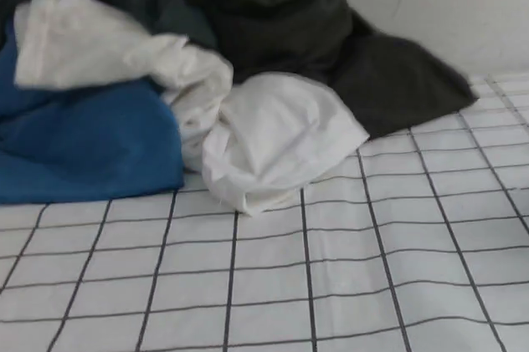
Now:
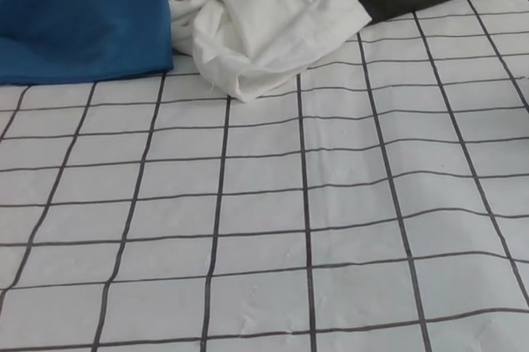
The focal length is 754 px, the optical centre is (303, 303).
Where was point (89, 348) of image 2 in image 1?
out of view
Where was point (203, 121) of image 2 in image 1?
[213, 235]
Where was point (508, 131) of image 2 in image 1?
[503, 240]
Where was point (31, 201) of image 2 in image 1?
[48, 316]
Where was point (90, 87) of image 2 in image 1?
[106, 204]
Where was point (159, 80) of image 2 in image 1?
[171, 197]
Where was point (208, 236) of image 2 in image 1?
[217, 346]
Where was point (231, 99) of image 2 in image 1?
[238, 213]
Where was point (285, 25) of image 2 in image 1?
[290, 144]
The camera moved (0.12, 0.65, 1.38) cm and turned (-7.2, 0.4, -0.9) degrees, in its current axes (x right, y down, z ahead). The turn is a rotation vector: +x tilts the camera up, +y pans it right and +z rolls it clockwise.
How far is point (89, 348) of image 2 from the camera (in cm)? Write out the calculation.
Match in image 1: out of view, so can't triangulate
Depth ≈ 32.6 cm
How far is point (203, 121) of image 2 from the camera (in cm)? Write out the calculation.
Match in image 1: (213, 235)
Lens distortion: small
Without the rotation = (213, 235) rotated by (7.2, -0.4, 0.9) degrees = (208, 136)
Parallax in y = 136 − 121 = 15 px
Pixels from centre = 136 − 303 = -167 px
Depth = (focal length × move down − pixels from centre × move ahead) ÷ parallax = (754 × 0.65 − (-167) × 1.38) ÷ 15 = (490.1 − (-230.46)) ÷ 15 = 720.56 ÷ 15 = 48.0 cm
